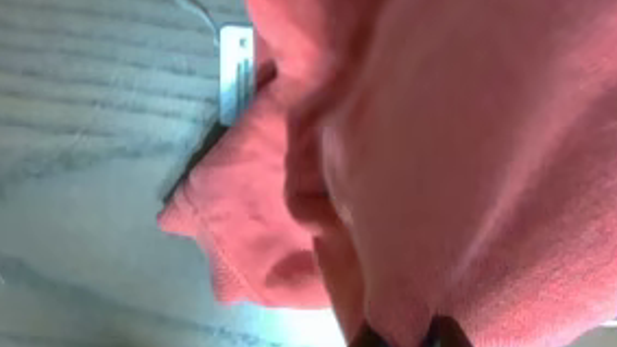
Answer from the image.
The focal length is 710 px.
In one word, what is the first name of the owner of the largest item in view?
Unknown
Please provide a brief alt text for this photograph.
Crumpled red cloth on a pale, streaked surface
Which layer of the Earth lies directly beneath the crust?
The mantle
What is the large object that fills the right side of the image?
A red cloth
Depth of the point at (236,70) from the viewer? Tell me briefly.
0.220 m from the camera.
